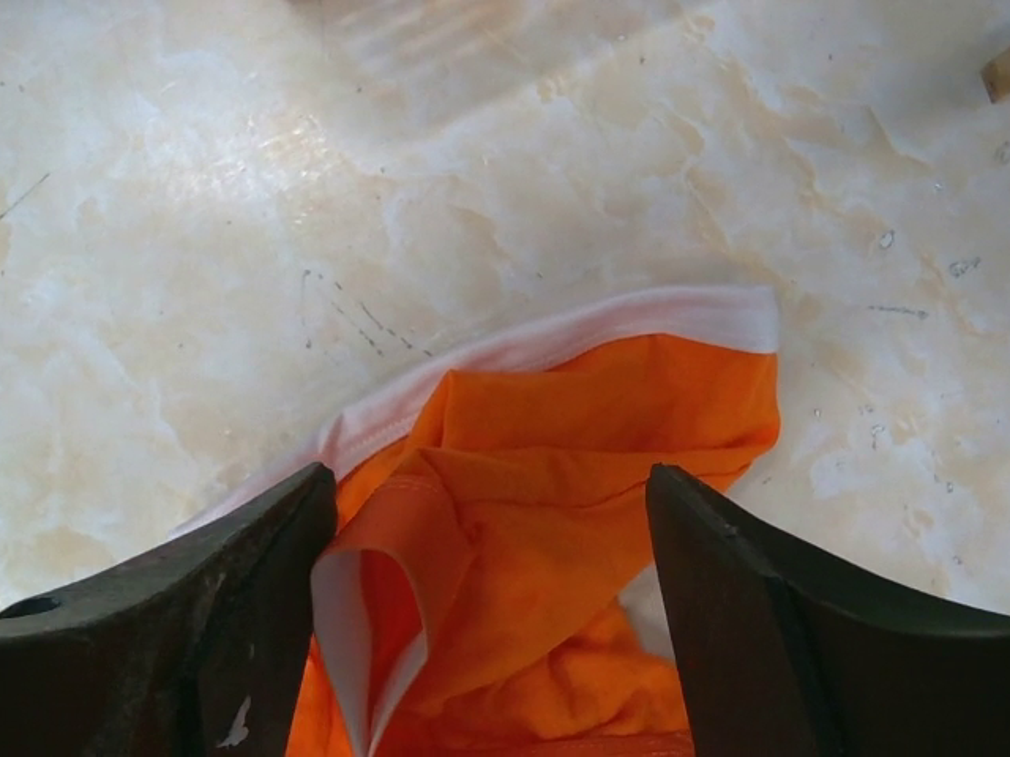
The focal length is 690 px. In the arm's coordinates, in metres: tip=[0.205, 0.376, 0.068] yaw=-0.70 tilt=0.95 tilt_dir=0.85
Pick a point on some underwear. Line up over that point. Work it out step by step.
Underwear: at (586, 458)
Where the gripper would land: (493, 473)
Offset right in the picture ≈ 0.023 m
Offset up in the picture ≈ 0.004 m
Picture right, in the arm's axes = (cos(yaw), sin(yaw)) = (cos(-0.70), sin(-0.70)) = (0.765, -0.644)
Picture up, in the arm's axes = (-sin(yaw), cos(yaw)) = (0.644, 0.765)
Move = offset right × picture right + offset up × picture up = 0.023 × (0.765, -0.644) + 0.004 × (0.644, 0.765) = (0.020, -0.012) m
Target = tip + move = (0.205, 0.376) + (0.020, -0.012) = (0.225, 0.364) m
Length of the move = √(0.020² + (-0.012)²) = 0.023 m
Lined up before moving (within 0.02 m)? 0.023 ≥ 0.02, so no
